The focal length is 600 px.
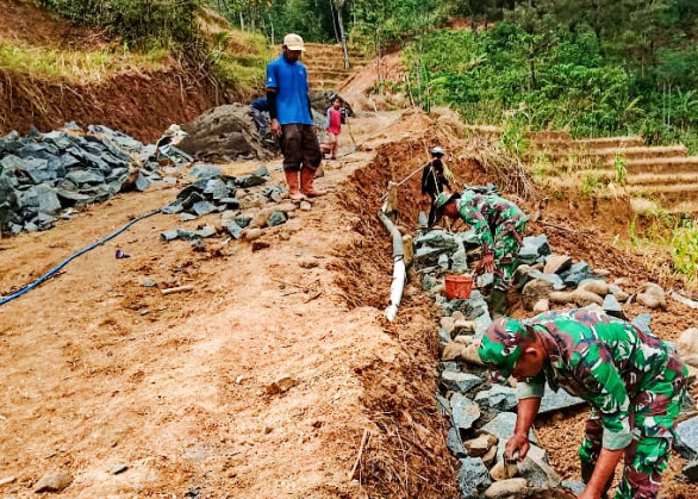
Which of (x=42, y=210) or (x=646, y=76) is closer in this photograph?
(x=42, y=210)

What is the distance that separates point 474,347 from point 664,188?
33.8 feet

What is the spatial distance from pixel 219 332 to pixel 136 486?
1.44 meters

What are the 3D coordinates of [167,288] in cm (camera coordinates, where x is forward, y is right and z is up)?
(460, -140, -30)

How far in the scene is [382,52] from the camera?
26.4 m

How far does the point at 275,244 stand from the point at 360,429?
273 centimetres

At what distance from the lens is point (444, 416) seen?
11.5 ft

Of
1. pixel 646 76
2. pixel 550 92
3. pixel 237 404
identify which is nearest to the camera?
pixel 237 404

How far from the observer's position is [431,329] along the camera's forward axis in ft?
15.1

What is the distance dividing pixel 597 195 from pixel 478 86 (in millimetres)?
5233

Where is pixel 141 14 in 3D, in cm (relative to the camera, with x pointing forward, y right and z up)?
(1370, -474, 535)

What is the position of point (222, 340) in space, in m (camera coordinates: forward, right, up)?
(3.56, -0.76, -0.54)

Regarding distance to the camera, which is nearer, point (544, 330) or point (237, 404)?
point (544, 330)

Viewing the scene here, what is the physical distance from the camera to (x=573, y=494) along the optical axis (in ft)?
8.37

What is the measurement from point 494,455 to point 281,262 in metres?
2.22

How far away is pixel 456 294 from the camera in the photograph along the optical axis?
5520 millimetres

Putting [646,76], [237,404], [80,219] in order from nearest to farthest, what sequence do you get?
1. [237,404]
2. [80,219]
3. [646,76]

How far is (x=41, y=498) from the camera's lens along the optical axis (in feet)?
7.65

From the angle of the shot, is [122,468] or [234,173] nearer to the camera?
[122,468]

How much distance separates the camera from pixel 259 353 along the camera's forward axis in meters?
3.44

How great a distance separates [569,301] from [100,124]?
8.59 m

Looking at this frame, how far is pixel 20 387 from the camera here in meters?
3.31

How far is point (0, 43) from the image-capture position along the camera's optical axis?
34.1ft
